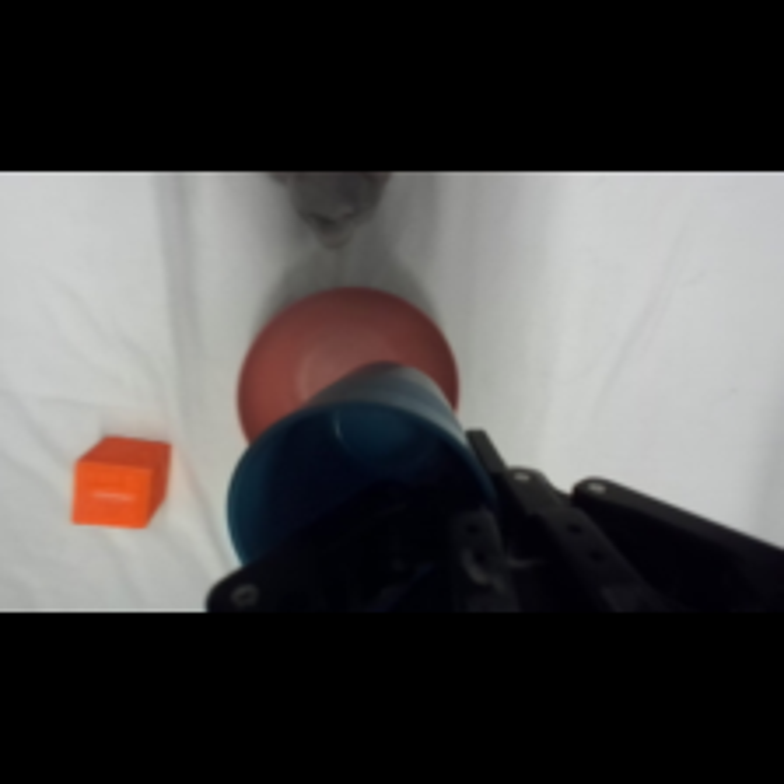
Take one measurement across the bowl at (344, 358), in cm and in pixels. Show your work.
True span: about 15.8 cm
Edge pixels: (242, 372), (442, 338)
Apparent span = sqrt((442 - 242)^2 + (372 - 338)^2) = 203 px
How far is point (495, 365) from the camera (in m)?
0.405
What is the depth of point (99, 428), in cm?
36.3
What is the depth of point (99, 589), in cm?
40.2
